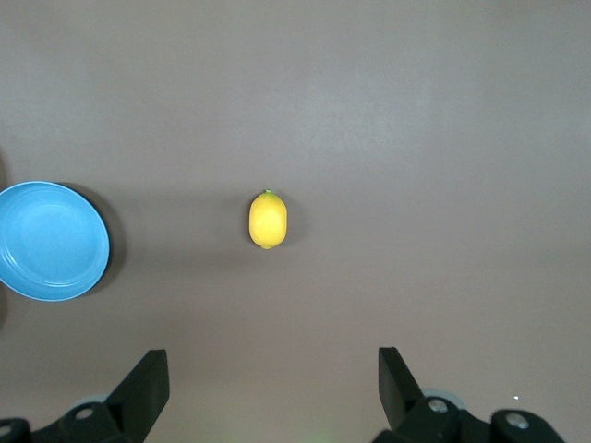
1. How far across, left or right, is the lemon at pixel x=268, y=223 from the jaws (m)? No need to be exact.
0.03 m to the left
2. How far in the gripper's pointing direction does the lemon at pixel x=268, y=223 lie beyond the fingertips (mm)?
376 mm
